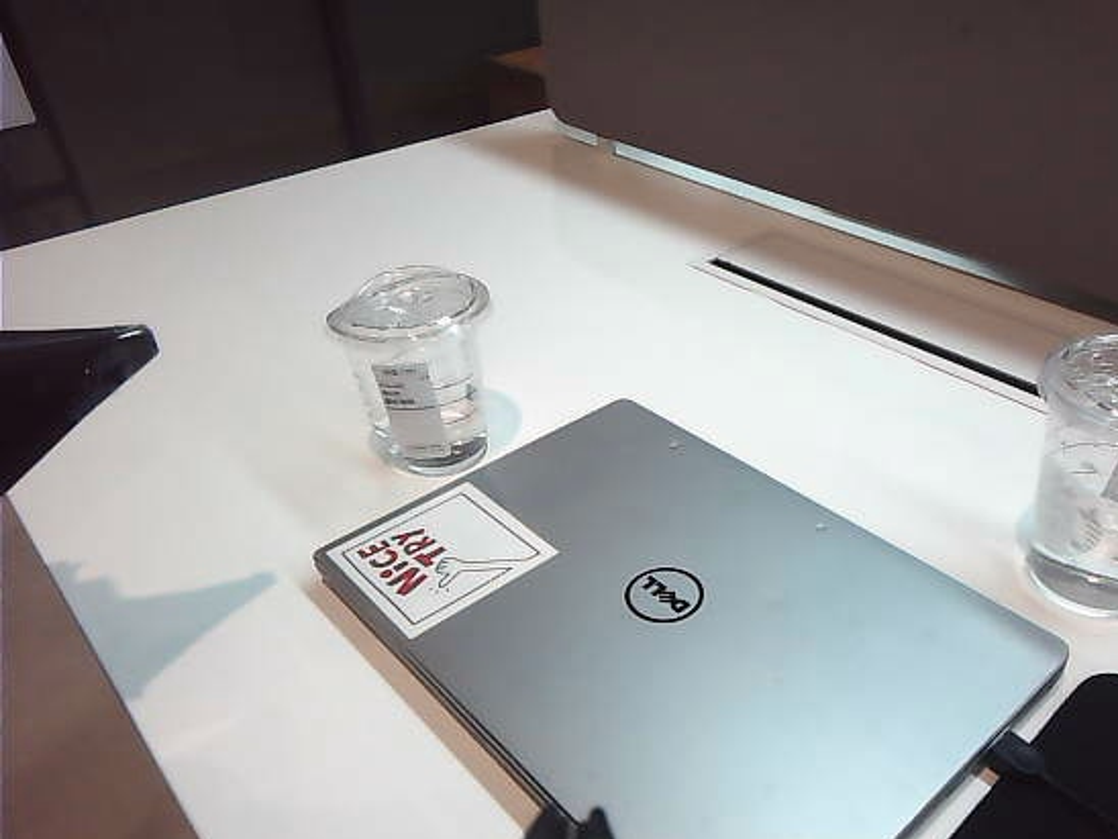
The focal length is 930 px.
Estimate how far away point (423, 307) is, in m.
0.543
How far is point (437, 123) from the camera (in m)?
2.967
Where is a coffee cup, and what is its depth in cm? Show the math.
Position in the image: (419, 368)
Edge pixels: (405, 468), (408, 266)
Size in pixels = √((408 - 405)² + (468 - 266)²) = 202 px
Physical size ≈ 12.5 cm
Distance from the camera = focal length × physical size / size in pixels = 930 × 12.5 / 202 = 57.5 cm
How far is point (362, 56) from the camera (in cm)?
270.7
